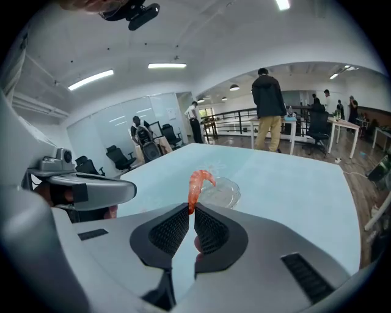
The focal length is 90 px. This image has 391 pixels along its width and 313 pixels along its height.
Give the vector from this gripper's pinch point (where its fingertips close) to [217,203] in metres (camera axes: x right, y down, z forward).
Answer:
(0.077, 0.091, 0.156)

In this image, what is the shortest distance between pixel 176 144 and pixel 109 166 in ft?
8.230

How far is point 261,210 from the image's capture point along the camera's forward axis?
199 mm

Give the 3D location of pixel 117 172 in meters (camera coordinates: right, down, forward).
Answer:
(-2.652, 0.523, 2.636)

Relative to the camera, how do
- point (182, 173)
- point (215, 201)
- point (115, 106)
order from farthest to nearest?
point (115, 106), point (182, 173), point (215, 201)

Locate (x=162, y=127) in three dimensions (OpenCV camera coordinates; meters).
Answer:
(-1.137, -1.083, 3.143)

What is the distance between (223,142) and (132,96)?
3529 mm

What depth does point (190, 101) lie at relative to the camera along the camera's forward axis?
382.2cm

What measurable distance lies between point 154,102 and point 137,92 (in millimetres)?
733

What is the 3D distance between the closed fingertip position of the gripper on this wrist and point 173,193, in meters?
0.284

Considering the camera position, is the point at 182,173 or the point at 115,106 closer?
the point at 182,173

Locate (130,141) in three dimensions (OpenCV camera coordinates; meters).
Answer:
(-2.181, -0.531, 2.802)

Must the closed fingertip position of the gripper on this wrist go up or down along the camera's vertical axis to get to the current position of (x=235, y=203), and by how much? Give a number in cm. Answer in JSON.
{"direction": "down", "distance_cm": 7.8}

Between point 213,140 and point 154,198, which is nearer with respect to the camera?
point 154,198

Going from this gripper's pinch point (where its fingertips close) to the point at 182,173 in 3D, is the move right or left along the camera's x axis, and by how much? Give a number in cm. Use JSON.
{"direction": "left", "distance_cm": 5.5}

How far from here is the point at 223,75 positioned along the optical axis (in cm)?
241.4

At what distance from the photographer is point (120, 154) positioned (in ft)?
7.719

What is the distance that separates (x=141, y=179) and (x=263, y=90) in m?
1.893

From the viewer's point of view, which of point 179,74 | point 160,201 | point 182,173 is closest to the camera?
point 160,201

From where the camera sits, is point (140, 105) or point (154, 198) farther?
point (140, 105)

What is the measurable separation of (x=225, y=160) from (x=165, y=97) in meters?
3.728

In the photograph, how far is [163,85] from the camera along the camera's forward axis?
9.674 ft

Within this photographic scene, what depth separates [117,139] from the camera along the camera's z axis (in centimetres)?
254.2

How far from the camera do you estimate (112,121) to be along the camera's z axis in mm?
2351

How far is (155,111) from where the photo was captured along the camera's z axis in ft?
10.029

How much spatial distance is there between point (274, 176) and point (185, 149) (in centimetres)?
72.8

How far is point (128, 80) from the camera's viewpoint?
7.355 ft
